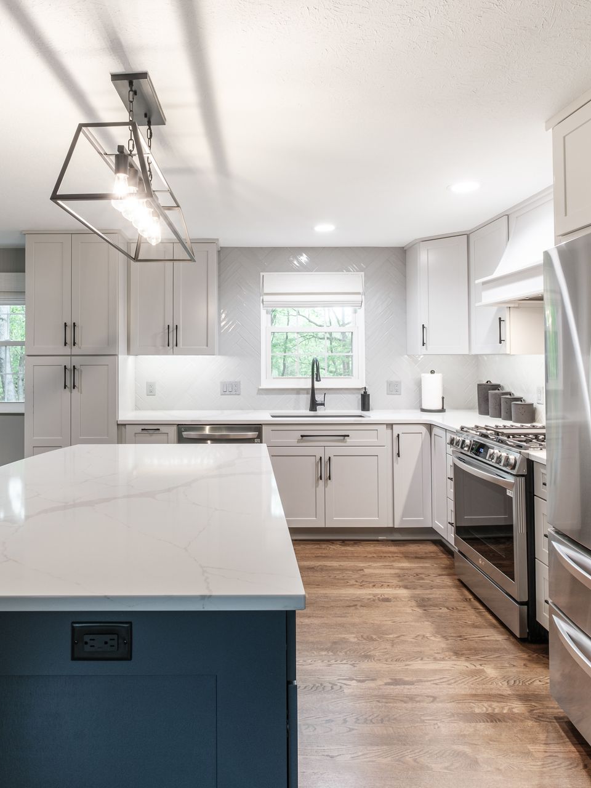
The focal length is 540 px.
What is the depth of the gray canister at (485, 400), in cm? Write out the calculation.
Opposite edges: (487, 381), (487, 414)
True span ≈ 25.8 cm
Span in pixels = 414 − 381 = 33 px
Depth = focal length × true span / span in pixels = 540 × 25.8 / 33 = 422.2 cm
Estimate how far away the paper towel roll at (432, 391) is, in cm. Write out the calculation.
Opposite edges: (432, 370), (432, 412)
True span ≈ 34.1 cm
Span in pixels = 412 − 370 = 42 px
Depth = focal length × true span / span in pixels = 540 × 34.1 / 42 = 438.4 cm
